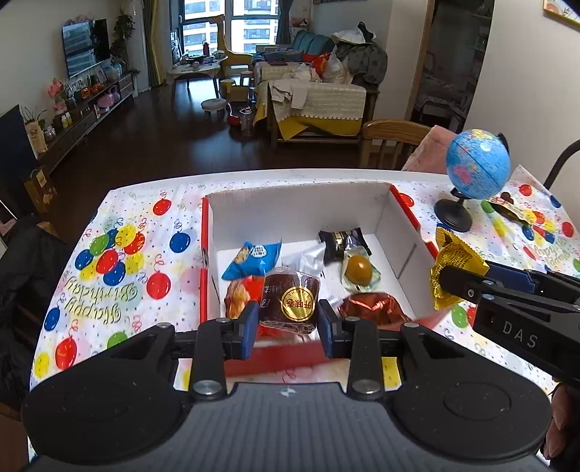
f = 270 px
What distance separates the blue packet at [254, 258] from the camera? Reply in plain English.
From the viewpoint of this photo, the blue packet at [254, 258] is 36.5 cm away.
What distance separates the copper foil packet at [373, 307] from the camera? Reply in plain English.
From the viewpoint of this photo, the copper foil packet at [373, 307] is 30.2 cm away.
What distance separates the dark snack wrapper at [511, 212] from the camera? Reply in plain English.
From the viewpoint of this photo, the dark snack wrapper at [511, 212] is 53.2 cm away.
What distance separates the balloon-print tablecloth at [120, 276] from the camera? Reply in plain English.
From the viewpoint of this photo, the balloon-print tablecloth at [120, 276] is 38.2 cm away.
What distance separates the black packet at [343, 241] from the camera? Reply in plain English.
From the viewpoint of this photo, the black packet at [343, 241] is 42.1 cm away.
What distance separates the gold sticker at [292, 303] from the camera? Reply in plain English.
From the viewpoint of this photo, the gold sticker at [292, 303] is 14.9 cm away.
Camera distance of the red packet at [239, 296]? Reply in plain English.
From where the picture was taken, the red packet at [239, 296] is about 31.4 cm away.
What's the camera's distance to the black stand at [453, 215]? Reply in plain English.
Measured from the camera, the black stand at [453, 215] is 51.1 cm away.
